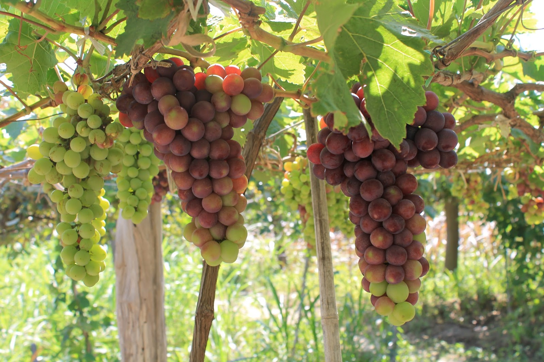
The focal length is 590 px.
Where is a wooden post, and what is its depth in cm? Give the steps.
Position in the image: (452, 232)
Edges: (451, 270), (453, 197)
Apparent size = √((453 − 451)² + (270 − 197)²) = 73 px
True size ≈ 56.8 cm
Depth = focal length × true size / apparent size = 590 × 56.8 / 73 = 459.1 cm
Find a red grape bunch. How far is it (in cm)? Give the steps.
Position in the image: (387, 198)
Edges: (357, 84), (393, 324)
Apparent size = √((393 − 357)² + (324 − 84)²) = 243 px
True size ≈ 28.5 cm
Depth = focal length × true size / apparent size = 590 × 28.5 / 243 = 69.2 cm
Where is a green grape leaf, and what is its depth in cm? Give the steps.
Position in the image: (336, 100)
Edges: (319, 74), (352, 126)
Apparent size = √((352 − 319)² + (126 − 74)²) = 62 px
True size ≈ 6.3 cm
Depth = focal length × true size / apparent size = 590 × 6.3 / 62 = 60.0 cm
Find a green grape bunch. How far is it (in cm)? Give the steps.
Position in the image: (79, 176)
Edges: (79, 88), (87, 286)
Apparent size = √((87 − 79)² + (286 − 88)²) = 198 px
True size ≈ 24.6 cm
Depth = focal length × true size / apparent size = 590 × 24.6 / 198 = 73.3 cm
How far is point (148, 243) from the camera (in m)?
1.503
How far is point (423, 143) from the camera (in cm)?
70.1
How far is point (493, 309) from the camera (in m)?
3.955
